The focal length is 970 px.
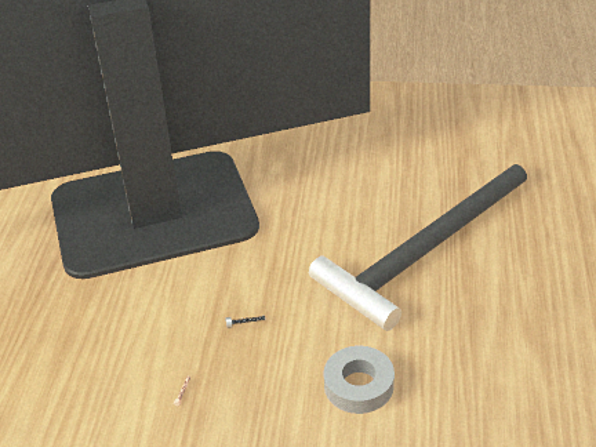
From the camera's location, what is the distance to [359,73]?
110.0 centimetres

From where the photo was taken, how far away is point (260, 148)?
1233 millimetres

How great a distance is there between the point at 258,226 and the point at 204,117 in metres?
0.138

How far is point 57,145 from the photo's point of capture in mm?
1044

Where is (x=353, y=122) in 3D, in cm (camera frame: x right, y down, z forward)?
(7.3, -13.3, 126.7)

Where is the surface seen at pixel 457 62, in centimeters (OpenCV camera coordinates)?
(43.7, -44.1, 263.4)

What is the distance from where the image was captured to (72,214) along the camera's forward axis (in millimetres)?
1135

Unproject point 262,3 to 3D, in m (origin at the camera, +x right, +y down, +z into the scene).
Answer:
(-0.037, -0.229, 1.008)

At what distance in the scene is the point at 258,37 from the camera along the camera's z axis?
1.032 m

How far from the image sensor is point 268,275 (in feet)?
3.472

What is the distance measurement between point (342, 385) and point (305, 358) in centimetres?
6.6

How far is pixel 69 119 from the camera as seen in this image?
3.373 feet

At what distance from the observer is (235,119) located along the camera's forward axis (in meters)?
1.090

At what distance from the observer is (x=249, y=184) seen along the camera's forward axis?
3.867 feet
